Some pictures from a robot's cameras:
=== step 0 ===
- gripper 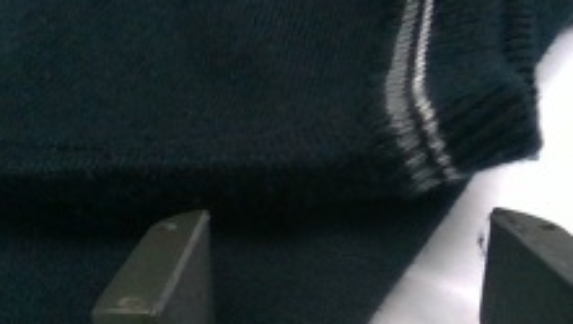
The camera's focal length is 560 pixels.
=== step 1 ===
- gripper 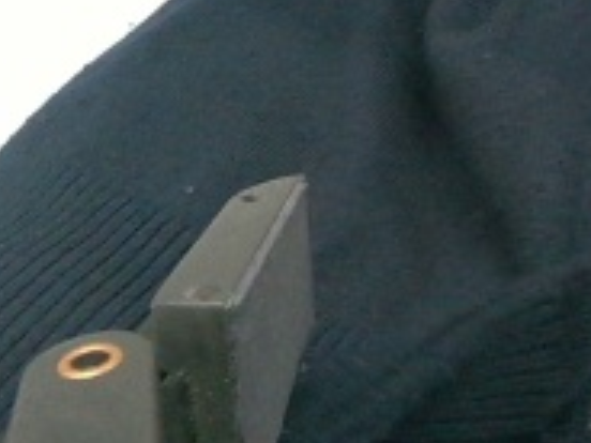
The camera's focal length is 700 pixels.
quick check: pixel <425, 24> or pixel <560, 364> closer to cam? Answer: Pixel <560, 364>
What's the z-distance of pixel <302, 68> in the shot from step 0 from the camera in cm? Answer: 11.4 centimetres
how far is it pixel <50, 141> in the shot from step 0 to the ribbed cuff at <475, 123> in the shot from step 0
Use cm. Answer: 8.2 centimetres
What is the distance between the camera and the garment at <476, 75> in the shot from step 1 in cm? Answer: 17.7 centimetres
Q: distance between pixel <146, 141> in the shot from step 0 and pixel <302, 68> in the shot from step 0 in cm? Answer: 3.4 centimetres
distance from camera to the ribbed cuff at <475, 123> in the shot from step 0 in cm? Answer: 11.2 centimetres
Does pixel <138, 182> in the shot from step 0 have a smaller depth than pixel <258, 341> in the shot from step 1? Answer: No
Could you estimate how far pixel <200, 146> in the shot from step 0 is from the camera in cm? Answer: 10.2 centimetres
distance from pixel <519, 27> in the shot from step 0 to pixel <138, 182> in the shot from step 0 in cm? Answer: 8.4 centimetres
